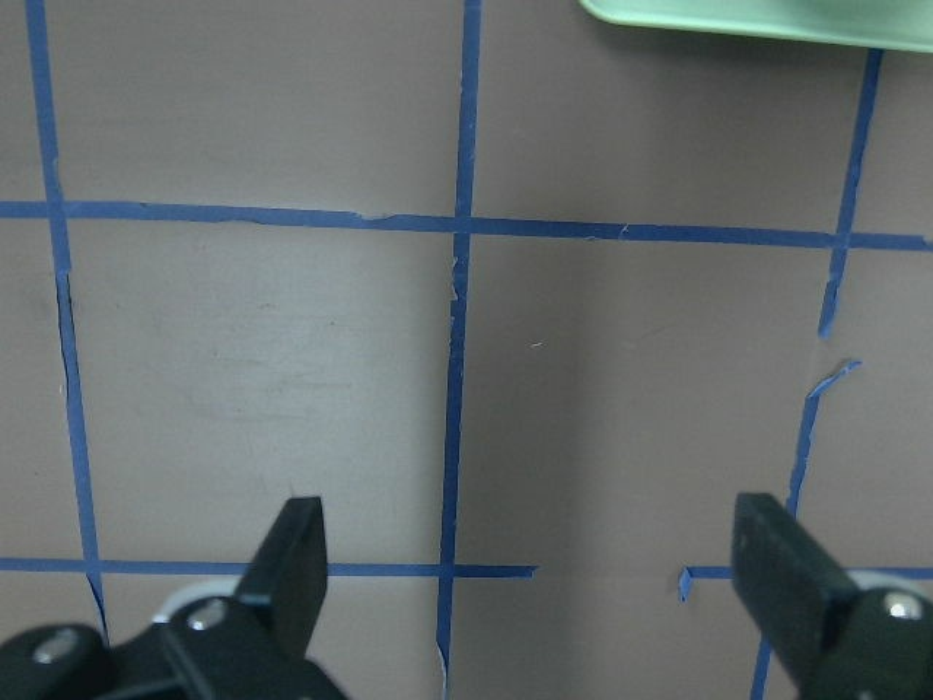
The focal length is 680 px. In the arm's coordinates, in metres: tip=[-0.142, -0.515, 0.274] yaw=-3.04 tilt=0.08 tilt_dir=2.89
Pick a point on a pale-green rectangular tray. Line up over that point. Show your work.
Pale-green rectangular tray: at (856, 22)
Spot straight below the gripper: (474, 308)
Gap right in the picture ≈ 0.226 m
Gap up in the picture ≈ 0.162 m
Picture right, in the arm's axes = (cos(yaw), sin(yaw)) = (cos(-3.04), sin(-3.04)) = (-0.995, -0.101)
Picture up, in the arm's axes = (-sin(yaw), cos(yaw)) = (0.101, -0.995)
Move = gap right × picture right + gap up × picture up = 0.226 × (-0.995, -0.101) + 0.162 × (0.101, -0.995) = (-0.209, -0.184) m
Goal = tip + move = (-0.142, -0.515) + (-0.209, -0.184) = (-0.351, -0.699) m
Distance to move = √((-0.209)² + (-0.184)²) = 0.278 m
Lined up before moving (within 0.02 m)? 0.278 ≥ 0.02, so no
